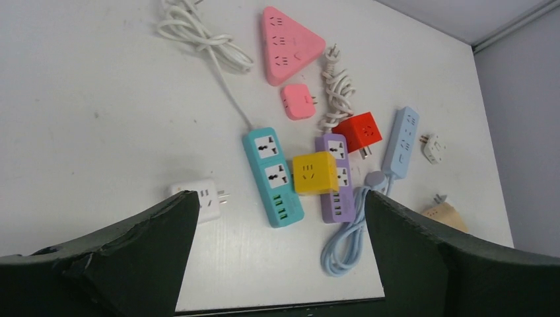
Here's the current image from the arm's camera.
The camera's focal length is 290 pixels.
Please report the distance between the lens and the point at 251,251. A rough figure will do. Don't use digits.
seventeen inches
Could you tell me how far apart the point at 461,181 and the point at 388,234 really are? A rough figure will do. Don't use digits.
twenty-six inches
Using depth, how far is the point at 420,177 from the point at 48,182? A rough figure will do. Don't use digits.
twenty-five inches
